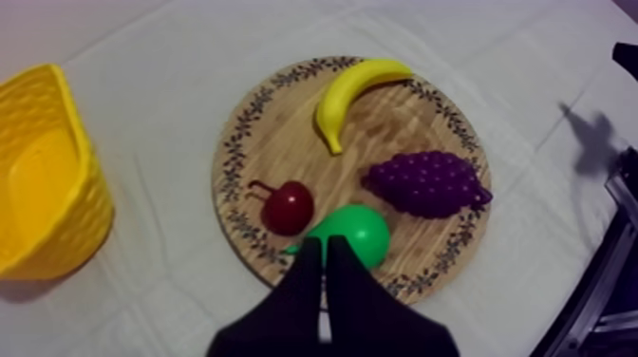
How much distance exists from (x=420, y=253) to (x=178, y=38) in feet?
1.51

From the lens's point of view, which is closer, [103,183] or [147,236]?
[103,183]

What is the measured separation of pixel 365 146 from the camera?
444 millimetres

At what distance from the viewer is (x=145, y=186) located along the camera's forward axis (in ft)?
1.30

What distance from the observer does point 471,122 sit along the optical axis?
0.47 m

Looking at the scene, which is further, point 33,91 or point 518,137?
point 518,137

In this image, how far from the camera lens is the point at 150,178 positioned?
1.322 ft

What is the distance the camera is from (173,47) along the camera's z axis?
19.56 inches

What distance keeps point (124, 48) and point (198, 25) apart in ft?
0.41

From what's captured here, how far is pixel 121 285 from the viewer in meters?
0.34

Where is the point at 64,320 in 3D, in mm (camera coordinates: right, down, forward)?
(-284, 156, 315)

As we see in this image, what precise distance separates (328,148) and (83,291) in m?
0.34

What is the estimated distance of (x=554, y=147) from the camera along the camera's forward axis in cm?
46.1

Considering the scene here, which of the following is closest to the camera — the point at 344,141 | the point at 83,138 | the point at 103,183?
the point at 83,138

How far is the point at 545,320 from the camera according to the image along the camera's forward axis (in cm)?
34.8

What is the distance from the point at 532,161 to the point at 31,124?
26.75 inches

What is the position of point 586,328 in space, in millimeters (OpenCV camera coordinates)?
(334, 184, 340)

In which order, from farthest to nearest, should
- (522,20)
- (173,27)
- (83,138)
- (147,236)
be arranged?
(522,20) → (173,27) → (147,236) → (83,138)

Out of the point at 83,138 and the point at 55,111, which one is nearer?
the point at 83,138

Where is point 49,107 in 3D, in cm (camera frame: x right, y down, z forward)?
(-34.7, -9.5, 37.4)

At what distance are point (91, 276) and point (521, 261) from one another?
1.629 feet

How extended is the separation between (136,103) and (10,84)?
18.2 centimetres

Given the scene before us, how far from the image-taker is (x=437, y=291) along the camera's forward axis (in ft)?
1.20
